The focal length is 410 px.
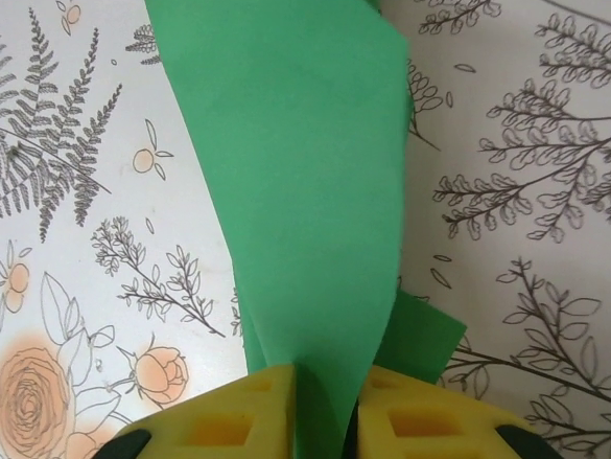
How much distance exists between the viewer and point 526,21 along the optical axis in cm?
8.9

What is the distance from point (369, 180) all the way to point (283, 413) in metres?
0.04

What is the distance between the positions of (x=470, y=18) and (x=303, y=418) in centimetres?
9.8

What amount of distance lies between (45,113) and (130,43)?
0.04m

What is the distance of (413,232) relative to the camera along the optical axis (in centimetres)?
9.4

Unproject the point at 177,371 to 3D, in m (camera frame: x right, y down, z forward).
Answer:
(-0.036, 0.040, 0.116)

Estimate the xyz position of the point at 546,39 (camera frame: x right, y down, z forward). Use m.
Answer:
(0.053, -0.042, 0.087)

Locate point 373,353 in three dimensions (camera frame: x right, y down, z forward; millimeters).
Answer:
(13, 23, 75)

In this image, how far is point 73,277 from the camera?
0.14m

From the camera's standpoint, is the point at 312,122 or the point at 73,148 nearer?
the point at 312,122

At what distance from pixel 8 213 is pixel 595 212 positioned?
187 mm

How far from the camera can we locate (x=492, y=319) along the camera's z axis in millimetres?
85

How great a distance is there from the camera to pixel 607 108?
81mm

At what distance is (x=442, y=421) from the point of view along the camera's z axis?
0.226 feet

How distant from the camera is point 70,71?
0.15 m

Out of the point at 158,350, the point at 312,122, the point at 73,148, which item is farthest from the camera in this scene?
the point at 73,148

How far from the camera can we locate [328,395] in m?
0.08

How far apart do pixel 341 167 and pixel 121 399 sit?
98mm

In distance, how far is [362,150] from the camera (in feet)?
0.26

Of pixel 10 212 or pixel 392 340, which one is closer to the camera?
pixel 392 340

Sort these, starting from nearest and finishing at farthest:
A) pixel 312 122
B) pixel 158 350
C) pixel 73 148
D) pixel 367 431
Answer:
1. pixel 367 431
2. pixel 312 122
3. pixel 158 350
4. pixel 73 148

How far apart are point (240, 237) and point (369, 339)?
0.04m

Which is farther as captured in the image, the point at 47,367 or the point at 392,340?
the point at 47,367
